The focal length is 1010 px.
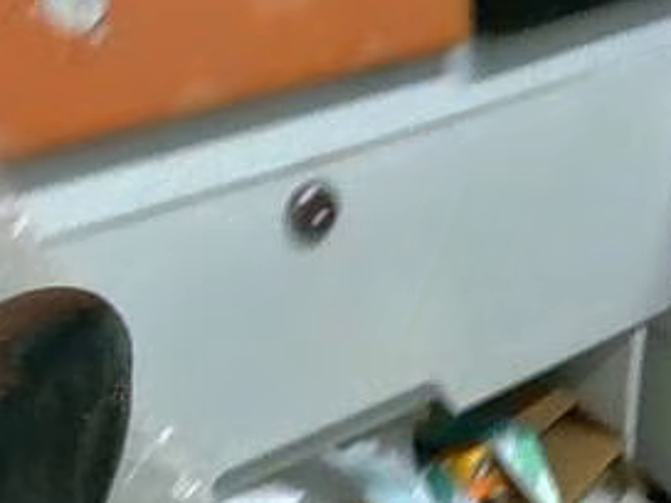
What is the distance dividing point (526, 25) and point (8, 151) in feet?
0.638

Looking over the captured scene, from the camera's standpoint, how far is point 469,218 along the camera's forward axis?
425 mm

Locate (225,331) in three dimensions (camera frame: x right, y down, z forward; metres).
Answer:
(-0.041, 0.030, 0.380)

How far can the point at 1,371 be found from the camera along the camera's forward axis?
0.259ft

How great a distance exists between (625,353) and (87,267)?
12.75 inches

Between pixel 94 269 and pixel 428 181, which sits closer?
pixel 94 269

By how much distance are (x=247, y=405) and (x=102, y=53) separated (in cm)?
15.7

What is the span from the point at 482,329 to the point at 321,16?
0.179 metres

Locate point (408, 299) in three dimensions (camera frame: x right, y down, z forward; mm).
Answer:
(31, 20, 425)

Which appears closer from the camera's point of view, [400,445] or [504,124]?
[504,124]

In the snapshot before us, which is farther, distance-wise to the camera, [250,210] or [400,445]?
[400,445]

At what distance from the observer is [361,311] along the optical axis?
41.4cm

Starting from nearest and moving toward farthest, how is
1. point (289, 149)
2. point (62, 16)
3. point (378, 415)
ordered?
point (62, 16) → point (289, 149) → point (378, 415)

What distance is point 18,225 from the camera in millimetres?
313

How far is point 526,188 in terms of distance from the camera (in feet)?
1.432

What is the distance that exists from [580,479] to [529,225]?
0.171 m

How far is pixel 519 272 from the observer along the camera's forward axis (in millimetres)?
456

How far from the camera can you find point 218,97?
1.084ft

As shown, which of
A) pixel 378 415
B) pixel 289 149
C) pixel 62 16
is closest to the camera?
pixel 62 16

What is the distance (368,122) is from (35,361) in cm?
30.2

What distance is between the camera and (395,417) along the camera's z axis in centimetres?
45.6

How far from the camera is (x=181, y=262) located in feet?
1.175

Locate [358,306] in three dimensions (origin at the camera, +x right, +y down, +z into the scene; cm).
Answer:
(1.0, 2.3, 41.3)
